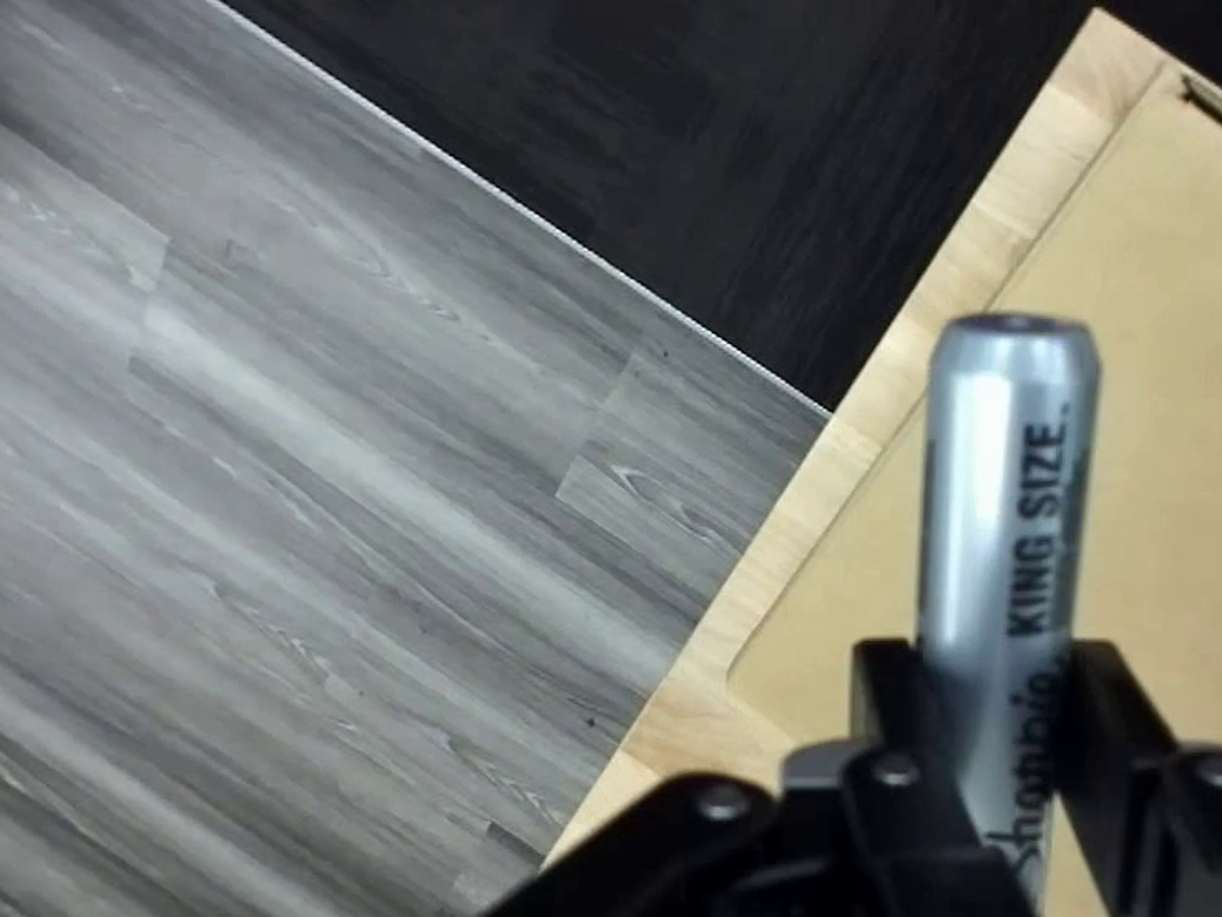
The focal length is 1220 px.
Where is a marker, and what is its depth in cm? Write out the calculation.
Pixel: (1010, 387)
Edge pixels: (919, 598), (1071, 612)
Span in the image = sqrt((1071 - 919)^2 + (612 - 598)^2) = 153 px
Physical span: about 1.9 cm
Distance from the camera = focal length * physical span / span in the image = 1220 * 1.9 / 153 = 15.2 cm
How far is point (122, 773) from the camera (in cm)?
170.1
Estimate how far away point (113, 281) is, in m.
1.426
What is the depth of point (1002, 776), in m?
0.161
